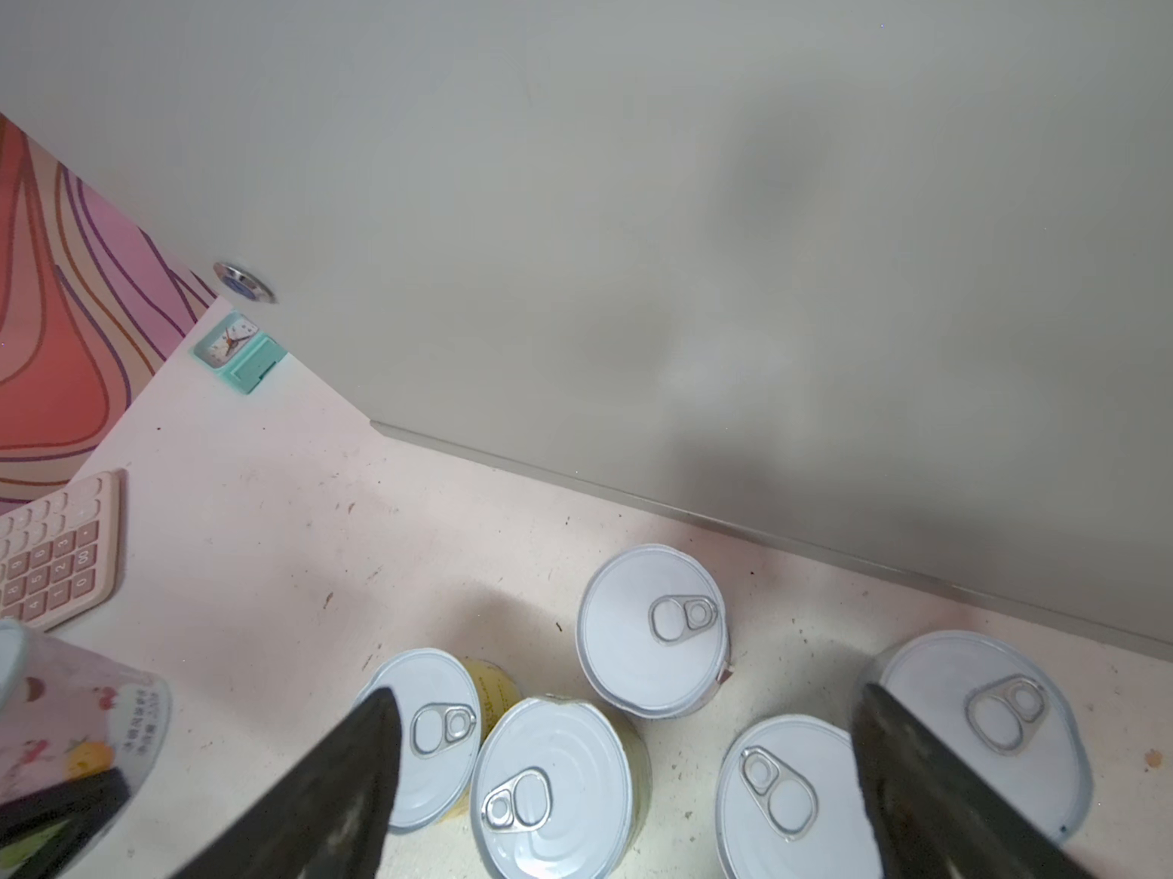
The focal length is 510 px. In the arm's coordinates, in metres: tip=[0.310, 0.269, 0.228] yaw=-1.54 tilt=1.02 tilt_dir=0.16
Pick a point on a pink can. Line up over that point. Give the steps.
Pink can: at (36, 714)
Where the gripper would land: (697, 738)
Error right in the image ≈ -0.222 m
Error up in the image ≈ 0.007 m
Image right, in the arm's axes = (cos(yaw), sin(yaw)) = (cos(-1.54), sin(-1.54)) = (0.031, -1.000)
Image up, in the arm's axes = (-sin(yaw), cos(yaw)) = (1.000, 0.031)
Move = error right * image right + error up * image up = -0.222 * (0.031, -1.000) + 0.007 * (1.000, 0.031) = (0.000, 0.222) m
New position = tip + move = (0.310, 0.269) + (0.000, 0.222) = (0.310, 0.491) m
Length of the move = sqrt(0.000^2 + 0.222^2) = 0.222 m
Lined up before the move (within 0.02 m)? 0.222 >= 0.02, so no
